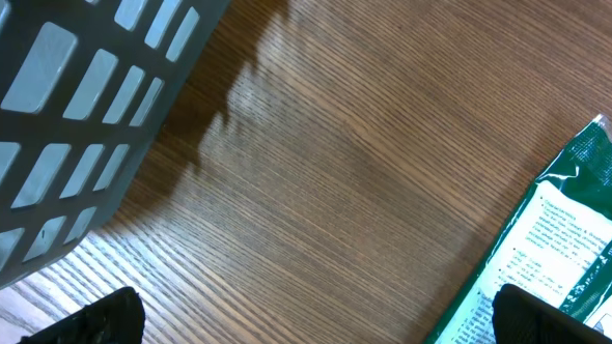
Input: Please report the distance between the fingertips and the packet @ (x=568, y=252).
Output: roughly 18 centimetres
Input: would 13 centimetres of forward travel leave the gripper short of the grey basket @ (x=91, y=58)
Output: no
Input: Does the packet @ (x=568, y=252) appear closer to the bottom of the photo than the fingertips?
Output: No.
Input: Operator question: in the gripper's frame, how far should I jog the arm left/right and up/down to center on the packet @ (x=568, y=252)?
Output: It's 15 centimetres right and 5 centimetres down in the gripper's frame.
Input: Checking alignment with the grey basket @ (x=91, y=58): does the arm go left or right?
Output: Going by the photo, left.
